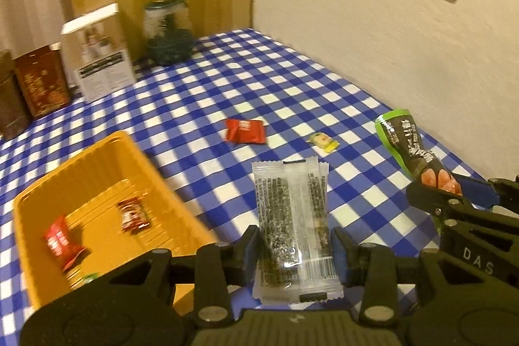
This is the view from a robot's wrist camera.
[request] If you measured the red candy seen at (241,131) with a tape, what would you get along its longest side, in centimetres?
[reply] It's about 5.9 cm long.
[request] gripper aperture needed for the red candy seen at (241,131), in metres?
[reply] It's about 0.036 m across.
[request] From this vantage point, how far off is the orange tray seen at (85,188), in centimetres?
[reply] Maybe 32.8 cm.
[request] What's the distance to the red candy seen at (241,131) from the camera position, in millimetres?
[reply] I'd say 427 mm.
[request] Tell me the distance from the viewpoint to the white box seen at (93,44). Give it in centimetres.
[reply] 44.5 cm.
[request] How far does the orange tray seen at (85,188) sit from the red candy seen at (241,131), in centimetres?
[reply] Close to 25.8 cm.
